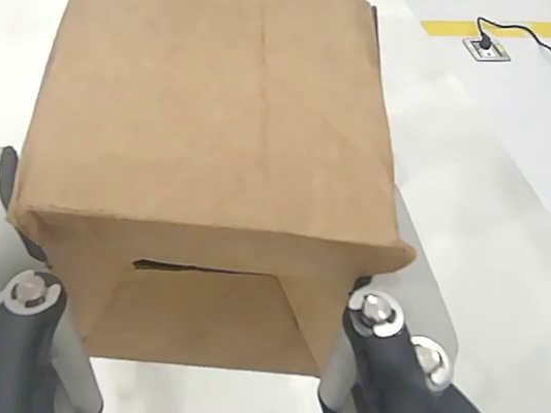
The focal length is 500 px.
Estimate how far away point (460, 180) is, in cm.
38.5
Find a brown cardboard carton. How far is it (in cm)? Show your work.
Position in the image: (208, 160)
Endpoints: (25, 141), (393, 183)
Span in pixels = √((393 - 25)² + (183 - 141)²) = 370 px
Actual span ≈ 7.9 cm
Depth = focal length · actual span / span in pixels = 500 · 7.9 / 370 = 10.7 cm
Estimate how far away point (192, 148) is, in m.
0.107
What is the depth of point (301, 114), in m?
0.114
